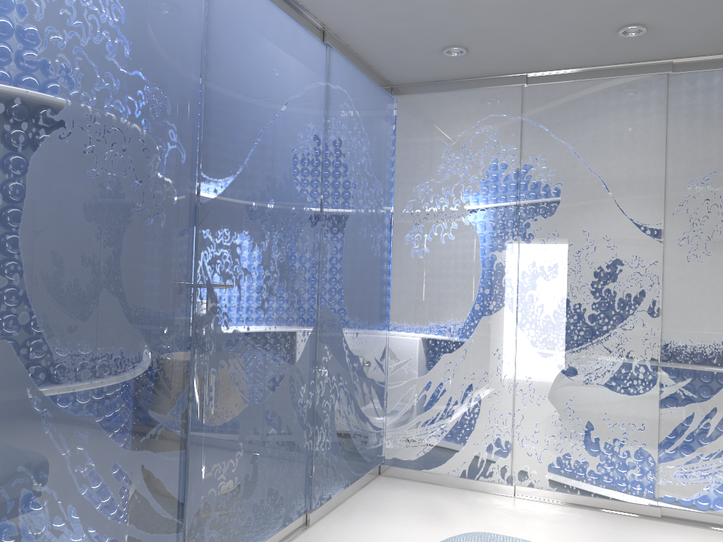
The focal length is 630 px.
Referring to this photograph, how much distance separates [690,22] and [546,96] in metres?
0.98

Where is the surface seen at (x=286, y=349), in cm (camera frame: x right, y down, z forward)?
(-38, 40, 320)

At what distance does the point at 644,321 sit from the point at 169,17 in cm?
309

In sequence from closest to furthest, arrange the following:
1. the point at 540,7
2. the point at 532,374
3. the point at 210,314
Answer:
1. the point at 210,314
2. the point at 540,7
3. the point at 532,374

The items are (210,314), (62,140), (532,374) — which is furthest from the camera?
(532,374)

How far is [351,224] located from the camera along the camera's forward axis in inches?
152

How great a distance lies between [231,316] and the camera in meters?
2.75

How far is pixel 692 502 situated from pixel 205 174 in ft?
10.9

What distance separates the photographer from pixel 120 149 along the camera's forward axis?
2156 mm

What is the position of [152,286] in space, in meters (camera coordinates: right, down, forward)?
(-0.77, 0.06, 2.32)

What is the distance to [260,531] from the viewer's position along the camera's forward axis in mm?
3008

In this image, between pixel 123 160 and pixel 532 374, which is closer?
pixel 123 160

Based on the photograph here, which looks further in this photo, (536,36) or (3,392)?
(536,36)

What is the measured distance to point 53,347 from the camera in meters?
1.92

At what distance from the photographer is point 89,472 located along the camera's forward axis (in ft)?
6.78

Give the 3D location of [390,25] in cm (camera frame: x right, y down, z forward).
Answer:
(16, -133, 340)

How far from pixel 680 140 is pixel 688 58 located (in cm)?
48

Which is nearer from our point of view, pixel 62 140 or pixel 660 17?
pixel 62 140

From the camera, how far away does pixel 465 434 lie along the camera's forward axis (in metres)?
4.16

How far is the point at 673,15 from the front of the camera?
10.4 ft

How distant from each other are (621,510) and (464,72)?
2.92 metres

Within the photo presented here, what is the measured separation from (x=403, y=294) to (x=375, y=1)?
77.5 inches

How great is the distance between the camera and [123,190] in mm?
2176
